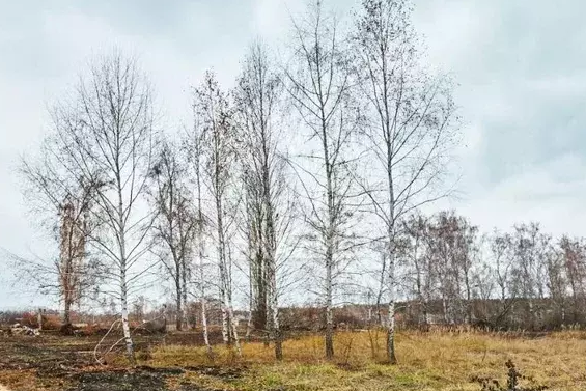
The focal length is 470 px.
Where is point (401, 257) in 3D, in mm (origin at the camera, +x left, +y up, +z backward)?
(-8081, -4800, -35279)

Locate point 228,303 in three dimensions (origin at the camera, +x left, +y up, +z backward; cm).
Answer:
(268, -451, -1898)

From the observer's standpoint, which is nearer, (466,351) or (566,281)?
(466,351)

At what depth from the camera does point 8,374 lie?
13003mm

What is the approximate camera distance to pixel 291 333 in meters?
25.7

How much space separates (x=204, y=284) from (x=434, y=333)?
12863 millimetres

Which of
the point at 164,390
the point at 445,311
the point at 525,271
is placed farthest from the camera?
the point at 525,271

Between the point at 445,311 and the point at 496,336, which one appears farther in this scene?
the point at 445,311

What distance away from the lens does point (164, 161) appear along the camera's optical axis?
929 inches

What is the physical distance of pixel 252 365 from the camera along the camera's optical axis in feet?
53.0

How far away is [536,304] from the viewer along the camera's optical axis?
4951 centimetres

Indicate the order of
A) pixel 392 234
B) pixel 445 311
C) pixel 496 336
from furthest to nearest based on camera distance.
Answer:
pixel 445 311 > pixel 496 336 > pixel 392 234

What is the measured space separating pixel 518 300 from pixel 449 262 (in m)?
9.28

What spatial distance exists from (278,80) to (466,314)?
31989 millimetres

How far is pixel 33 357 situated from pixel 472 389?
53.0 feet

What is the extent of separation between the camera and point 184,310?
35.6 metres

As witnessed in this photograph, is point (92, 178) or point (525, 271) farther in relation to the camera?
point (525, 271)

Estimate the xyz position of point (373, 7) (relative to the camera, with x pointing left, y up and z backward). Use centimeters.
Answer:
(-284, 657, -1790)

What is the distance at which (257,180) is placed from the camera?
19735 millimetres

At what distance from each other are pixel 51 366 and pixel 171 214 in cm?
1179

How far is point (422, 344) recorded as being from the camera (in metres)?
19.0

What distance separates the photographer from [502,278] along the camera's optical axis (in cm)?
5341

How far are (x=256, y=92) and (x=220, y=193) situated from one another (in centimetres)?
428
